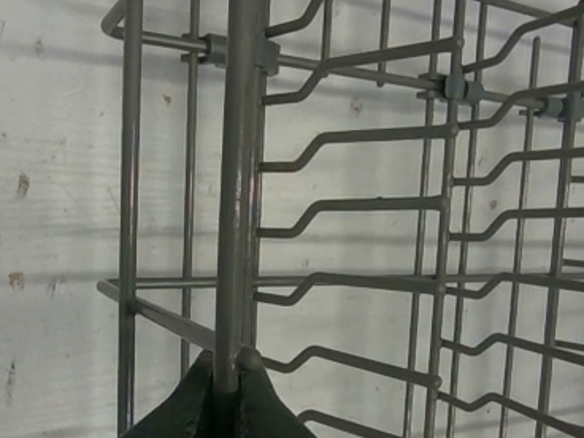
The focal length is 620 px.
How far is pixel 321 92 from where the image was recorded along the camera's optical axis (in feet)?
0.91

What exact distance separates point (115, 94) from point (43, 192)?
4.5 centimetres

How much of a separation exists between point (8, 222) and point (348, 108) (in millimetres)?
153

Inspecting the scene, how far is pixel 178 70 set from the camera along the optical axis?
9.71 inches

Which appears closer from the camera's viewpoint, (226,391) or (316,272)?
(226,391)

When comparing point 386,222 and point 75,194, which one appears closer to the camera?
point 75,194

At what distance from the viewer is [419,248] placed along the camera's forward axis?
30.8 centimetres

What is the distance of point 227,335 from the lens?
0.403ft

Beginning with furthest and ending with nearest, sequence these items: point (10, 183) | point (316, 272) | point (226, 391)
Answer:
point (316, 272)
point (10, 183)
point (226, 391)

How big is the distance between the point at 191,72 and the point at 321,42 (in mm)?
64

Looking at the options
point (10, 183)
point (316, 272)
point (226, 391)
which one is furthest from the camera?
point (316, 272)

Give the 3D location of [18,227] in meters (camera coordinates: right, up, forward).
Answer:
(-0.099, -0.003, 0.218)

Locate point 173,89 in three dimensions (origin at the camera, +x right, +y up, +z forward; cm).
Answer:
(-4.6, 5.0, 24.5)

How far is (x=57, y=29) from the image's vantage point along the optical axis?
0.22 meters

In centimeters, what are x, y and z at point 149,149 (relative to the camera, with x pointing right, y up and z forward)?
(-5.5, 2.6, 23.9)

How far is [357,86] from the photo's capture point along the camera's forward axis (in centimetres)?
28.8

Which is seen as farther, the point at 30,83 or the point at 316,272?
the point at 316,272

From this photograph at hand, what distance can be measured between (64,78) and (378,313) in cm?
17.7

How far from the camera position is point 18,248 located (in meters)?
0.22

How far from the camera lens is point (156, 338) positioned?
240mm

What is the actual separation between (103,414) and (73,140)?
106 millimetres

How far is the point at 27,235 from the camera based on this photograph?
21.9cm

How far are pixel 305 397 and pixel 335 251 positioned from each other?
0.07m
